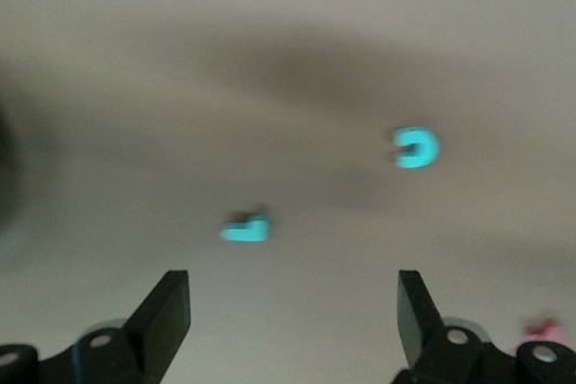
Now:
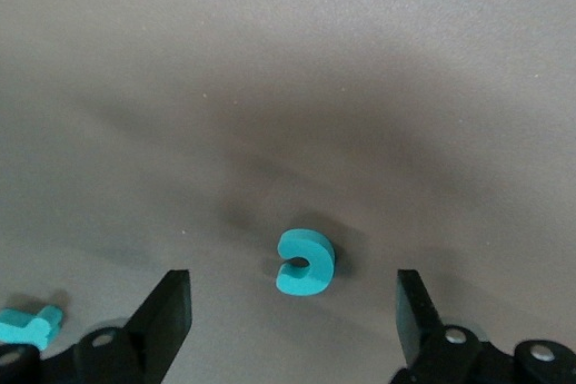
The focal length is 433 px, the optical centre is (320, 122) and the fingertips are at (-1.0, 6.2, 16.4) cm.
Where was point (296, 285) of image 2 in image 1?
[413, 160]
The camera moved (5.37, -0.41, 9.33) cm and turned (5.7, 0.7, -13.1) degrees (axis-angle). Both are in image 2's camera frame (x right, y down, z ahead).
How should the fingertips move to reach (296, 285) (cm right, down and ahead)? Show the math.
In image 1: (413, 160)
Lens distortion: small
Without the rotation = (413, 160) rotated by (-5.7, -0.7, 13.1) degrees = (393, 223)
Parallax in x = 393 - 296 = 97 px
Pixels from centre = 393 - 320 = 73 px
Depth = (focal length * move right - pixels from centre * move ahead) / parallax = (433 * 5.37 - 73 * 9.33) / 97 = (2325.21 - 681.09) / 97 = 1644.12 / 97 = 16.9 cm
Right of the camera = (x - centre x) * depth / focal length = (296 - 320) * 16.9 / 433 = -0.9 cm
Down from the camera = (y - centre y) * depth / focal length = (285 - 122) * 16.9 / 433 = 6.4 cm
From the fingertips = (right, down, depth) - fingertips = (-0.9, 6.4, 16.9) - (-1.0, 6.2, 16.4) = (0.1, 0.2, 0.5) cm
Between the fingers? maybe
